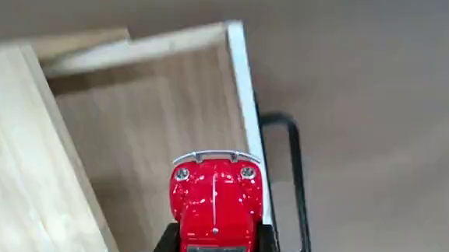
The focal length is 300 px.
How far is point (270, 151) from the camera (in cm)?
41.8
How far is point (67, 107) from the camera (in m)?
0.245
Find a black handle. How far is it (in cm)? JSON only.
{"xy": [271, 117], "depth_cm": 24.9}
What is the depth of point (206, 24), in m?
0.352
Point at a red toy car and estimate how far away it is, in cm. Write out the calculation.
Pixel: (216, 191)
Edges: (181, 237), (255, 237)
Size in the image = 255 − 181 = 74 px
True size ≈ 3.2 cm
Distance from the camera = focal length × true size / size in the image = 300 × 3.2 / 74 = 13.0 cm
